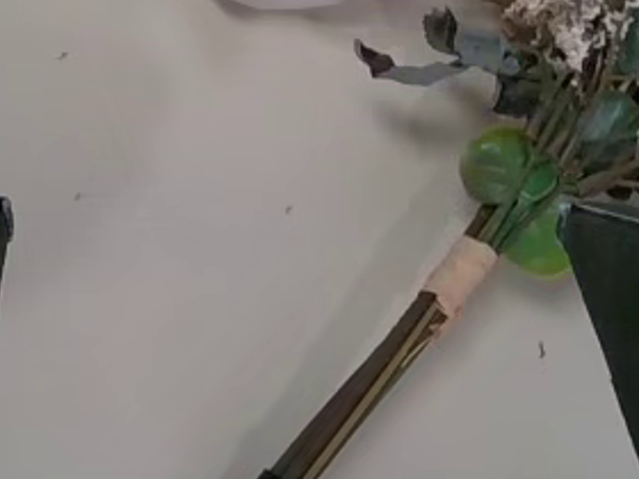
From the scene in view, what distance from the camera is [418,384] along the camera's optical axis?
27.8 cm

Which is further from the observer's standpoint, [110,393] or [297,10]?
[297,10]

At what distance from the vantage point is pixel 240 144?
0.925ft

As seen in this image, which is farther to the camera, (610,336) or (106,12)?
(106,12)

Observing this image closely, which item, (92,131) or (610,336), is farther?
(92,131)

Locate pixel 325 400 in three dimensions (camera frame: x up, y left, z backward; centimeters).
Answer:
(-4.5, -0.1, -26.4)

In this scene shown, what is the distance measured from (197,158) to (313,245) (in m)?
0.044

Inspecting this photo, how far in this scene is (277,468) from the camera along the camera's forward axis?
0.242m

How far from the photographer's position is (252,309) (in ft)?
0.867

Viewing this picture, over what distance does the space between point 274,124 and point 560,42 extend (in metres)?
0.090

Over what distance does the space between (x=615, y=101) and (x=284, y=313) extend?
4.51 inches

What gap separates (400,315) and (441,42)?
9.1 cm

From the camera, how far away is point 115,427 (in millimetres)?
237

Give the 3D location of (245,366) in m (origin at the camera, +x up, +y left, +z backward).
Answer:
(-0.035, 0.021, -0.257)

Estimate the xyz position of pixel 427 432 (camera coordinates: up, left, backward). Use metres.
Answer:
(-0.055, -0.030, -0.273)

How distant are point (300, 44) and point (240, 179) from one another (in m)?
0.057

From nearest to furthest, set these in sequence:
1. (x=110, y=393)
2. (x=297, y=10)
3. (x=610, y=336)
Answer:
(x=610, y=336) < (x=110, y=393) < (x=297, y=10)

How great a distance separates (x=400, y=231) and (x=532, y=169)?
0.045 meters

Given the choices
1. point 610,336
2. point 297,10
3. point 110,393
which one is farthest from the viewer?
point 297,10

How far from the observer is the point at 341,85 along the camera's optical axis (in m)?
0.305

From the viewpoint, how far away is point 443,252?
29.9cm

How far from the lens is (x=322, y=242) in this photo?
0.282 meters

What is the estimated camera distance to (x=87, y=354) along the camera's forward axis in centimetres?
24.0
